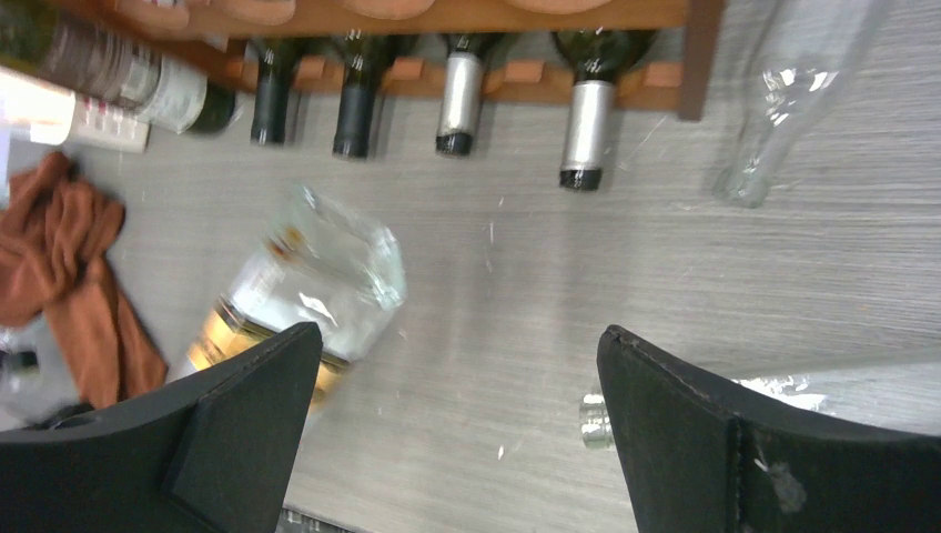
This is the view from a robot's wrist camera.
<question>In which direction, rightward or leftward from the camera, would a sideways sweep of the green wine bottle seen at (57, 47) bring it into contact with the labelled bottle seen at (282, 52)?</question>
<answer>rightward</answer>
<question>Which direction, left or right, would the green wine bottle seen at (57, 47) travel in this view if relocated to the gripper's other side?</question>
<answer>right</answer>
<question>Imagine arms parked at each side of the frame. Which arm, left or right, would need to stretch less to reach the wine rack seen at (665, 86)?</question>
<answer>right</answer>
